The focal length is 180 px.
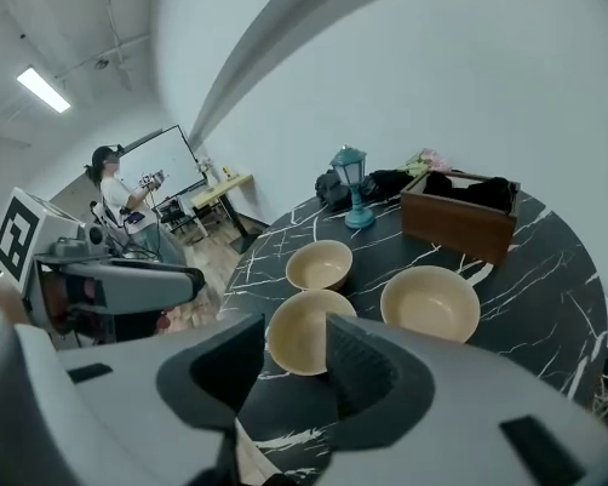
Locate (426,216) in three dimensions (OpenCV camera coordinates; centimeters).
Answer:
(22.1, -4.4, 29.4)

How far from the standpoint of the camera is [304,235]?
18.99 inches

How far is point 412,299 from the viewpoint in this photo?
0.230 m

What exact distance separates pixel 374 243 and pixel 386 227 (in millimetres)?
59

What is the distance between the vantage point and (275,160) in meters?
1.190

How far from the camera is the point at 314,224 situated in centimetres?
51.1

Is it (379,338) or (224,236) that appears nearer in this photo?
(379,338)

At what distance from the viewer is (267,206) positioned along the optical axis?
178.1cm

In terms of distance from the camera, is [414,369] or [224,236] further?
[224,236]

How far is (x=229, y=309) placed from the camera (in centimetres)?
35.3

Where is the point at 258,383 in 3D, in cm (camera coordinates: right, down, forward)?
(-6.1, 19.9, 22.1)

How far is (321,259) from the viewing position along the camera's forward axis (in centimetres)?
35.7

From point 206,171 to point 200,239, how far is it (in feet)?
4.328

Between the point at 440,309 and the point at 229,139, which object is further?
the point at 229,139

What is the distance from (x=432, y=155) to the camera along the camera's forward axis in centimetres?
41.3

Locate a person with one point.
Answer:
(109, 196)

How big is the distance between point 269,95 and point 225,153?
3.721ft

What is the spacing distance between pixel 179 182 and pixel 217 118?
4.116 ft
